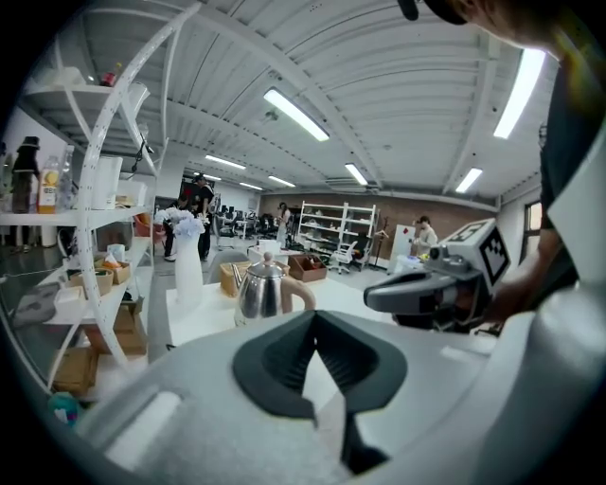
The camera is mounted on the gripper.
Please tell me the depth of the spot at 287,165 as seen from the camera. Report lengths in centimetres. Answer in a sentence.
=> The spot at 287,165 sits 432.3 cm from the camera.
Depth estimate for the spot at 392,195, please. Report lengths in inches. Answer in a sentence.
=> The z-distance from the camera to the spot at 392,195 is 161.8 in.
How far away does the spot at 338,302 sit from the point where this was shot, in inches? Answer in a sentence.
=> In camera coordinates, the spot at 338,302 has a depth of 24.0 in.
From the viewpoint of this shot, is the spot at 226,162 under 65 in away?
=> no
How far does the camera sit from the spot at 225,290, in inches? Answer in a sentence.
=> Relative to the camera, the spot at 225,290 sits at a depth of 20.1 in.
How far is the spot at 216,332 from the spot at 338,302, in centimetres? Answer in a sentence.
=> The real-world distance between the spot at 216,332 and the spot at 338,302 is approximately 48.9 cm.
